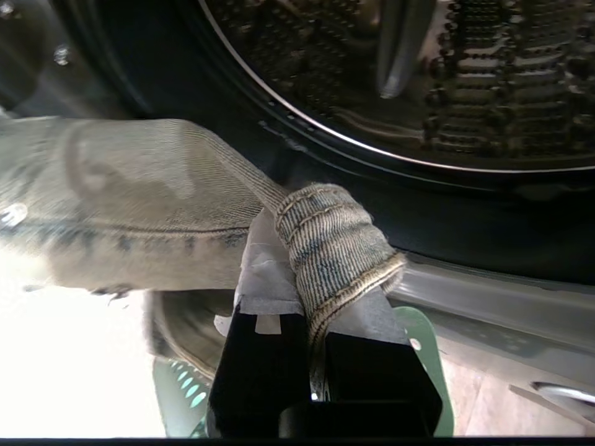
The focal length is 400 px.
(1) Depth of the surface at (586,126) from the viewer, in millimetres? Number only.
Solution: 406
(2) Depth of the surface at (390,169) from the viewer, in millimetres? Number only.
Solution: 449
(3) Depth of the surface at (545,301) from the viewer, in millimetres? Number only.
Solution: 419
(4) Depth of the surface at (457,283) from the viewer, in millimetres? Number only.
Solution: 441
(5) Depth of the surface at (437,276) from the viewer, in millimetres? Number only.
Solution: 447
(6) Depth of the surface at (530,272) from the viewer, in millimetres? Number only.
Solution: 396
